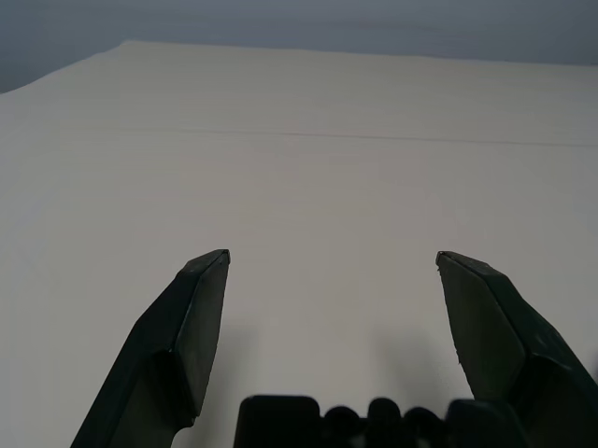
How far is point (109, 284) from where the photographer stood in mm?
201

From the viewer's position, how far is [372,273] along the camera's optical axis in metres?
0.22

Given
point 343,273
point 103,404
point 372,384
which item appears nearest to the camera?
point 103,404

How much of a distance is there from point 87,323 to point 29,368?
28mm

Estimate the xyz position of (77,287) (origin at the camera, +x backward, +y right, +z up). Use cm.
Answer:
(-19.9, -12.0, -3.2)

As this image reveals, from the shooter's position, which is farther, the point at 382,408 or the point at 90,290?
the point at 90,290

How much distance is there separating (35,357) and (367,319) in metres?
0.15

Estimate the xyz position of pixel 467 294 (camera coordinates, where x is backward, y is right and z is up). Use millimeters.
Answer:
(-101, 46, -18)

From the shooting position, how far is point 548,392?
7.1 centimetres

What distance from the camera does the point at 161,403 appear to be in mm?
77

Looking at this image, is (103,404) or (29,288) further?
(29,288)

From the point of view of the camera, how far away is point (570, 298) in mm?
201

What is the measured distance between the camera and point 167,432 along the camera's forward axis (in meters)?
0.08

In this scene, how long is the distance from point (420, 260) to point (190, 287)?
0.17 meters

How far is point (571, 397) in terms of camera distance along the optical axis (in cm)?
6.6

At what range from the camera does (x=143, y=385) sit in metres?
0.07

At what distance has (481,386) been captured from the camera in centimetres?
8.8

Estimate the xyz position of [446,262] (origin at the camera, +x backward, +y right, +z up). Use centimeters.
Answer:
(-11.6, 4.6, -1.1)

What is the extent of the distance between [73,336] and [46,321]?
19 millimetres

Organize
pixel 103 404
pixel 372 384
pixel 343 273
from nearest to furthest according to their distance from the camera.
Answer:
pixel 103 404 → pixel 372 384 → pixel 343 273

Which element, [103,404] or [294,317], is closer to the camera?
[103,404]

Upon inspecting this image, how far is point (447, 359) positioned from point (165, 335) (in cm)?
13.5
